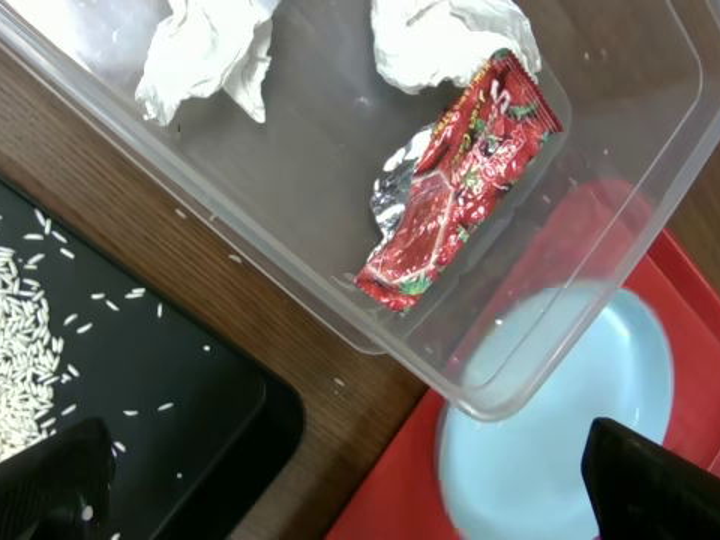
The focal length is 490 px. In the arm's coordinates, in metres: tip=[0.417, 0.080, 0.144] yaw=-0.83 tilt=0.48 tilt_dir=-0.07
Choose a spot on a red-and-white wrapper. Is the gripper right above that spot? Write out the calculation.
Red-and-white wrapper: at (455, 179)
Going straight down, the gripper lands at: (237, 301)
Error right in the picture ≈ 0.104 m
Error up in the picture ≈ 0.061 m
Picture right, in the arm's axes = (cos(yaw), sin(yaw)) = (cos(-0.83), sin(-0.83)) = (0.675, -0.738)
Picture up, in the arm's axes = (-sin(yaw), cos(yaw)) = (0.738, 0.675)
Move = error right × picture right + error up × picture up = 0.104 × (0.675, -0.738) + 0.061 × (0.738, 0.675) = (0.115, -0.036) m
Target = tip + move = (0.417, 0.080) + (0.115, -0.036) = (0.532, 0.044) m
Length of the move = √(0.115² + (-0.036)²) = 0.121 m
Lined up (within 0.02 m)? 0.121 ≥ 0.02, so no
